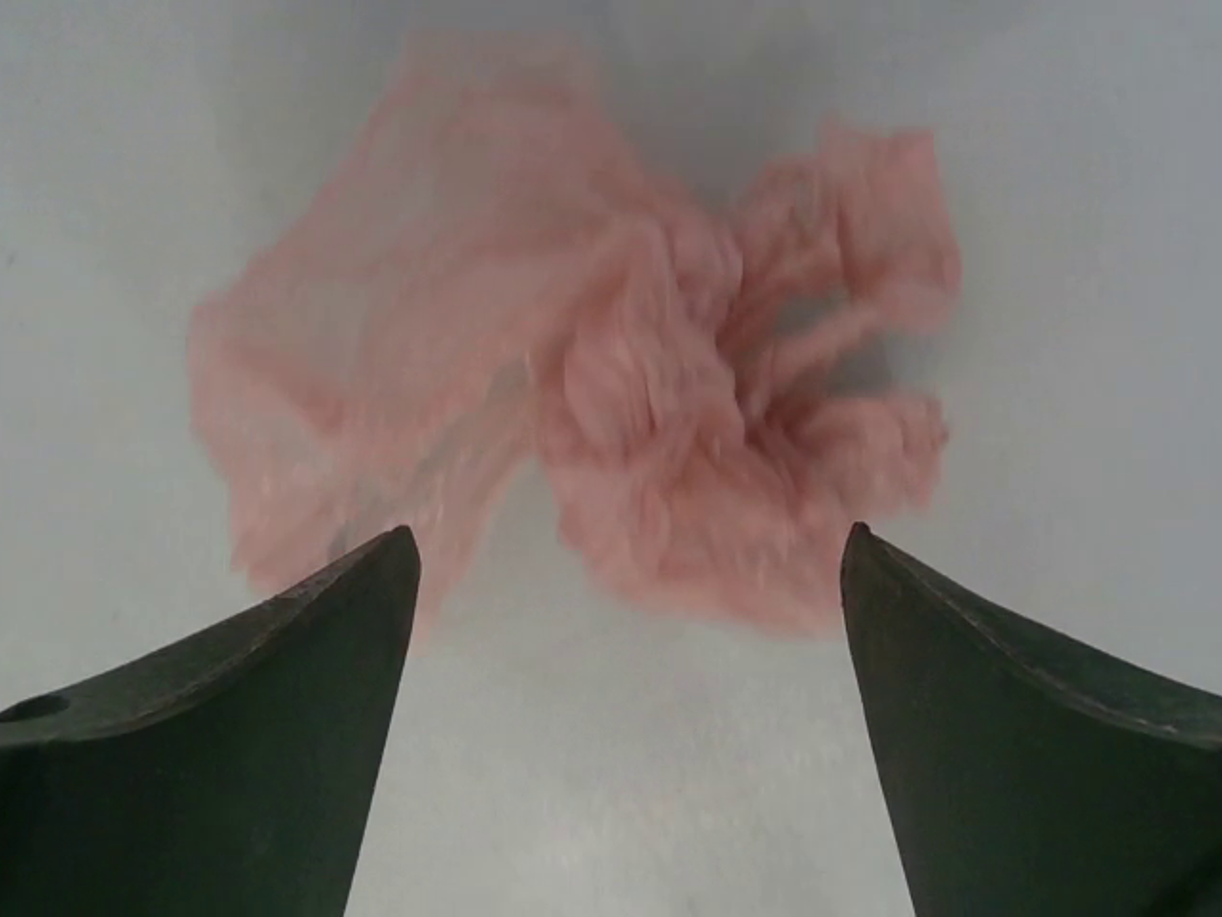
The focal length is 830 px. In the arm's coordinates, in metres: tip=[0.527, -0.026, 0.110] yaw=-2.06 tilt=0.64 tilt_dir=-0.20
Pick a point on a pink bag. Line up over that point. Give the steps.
Pink bag: pixel (621, 421)
Going straight down, the gripper lands at: (671, 472)
Offset right in the picture ≈ -0.012 m
Offset up in the picture ≈ 0.012 m
Picture right, in the arm's axes = (cos(yaw), sin(yaw)) = (cos(-2.06), sin(-2.06)) = (-0.470, -0.883)
Picture up, in the arm's axes = (-sin(yaw), cos(yaw)) = (0.883, -0.470)
Move = offset right × picture right + offset up × picture up = -0.012 × (-0.470, -0.883) + 0.012 × (0.883, -0.470) = (0.016, 0.005) m
Target = tip + move = (0.527, -0.026) + (0.016, 0.005) = (0.543, -0.021) m
Distance to move = √(0.016² + 0.005²) = 0.017 m
Already lined up (within 0.02 m)? 0.017 < 0.02, so yes
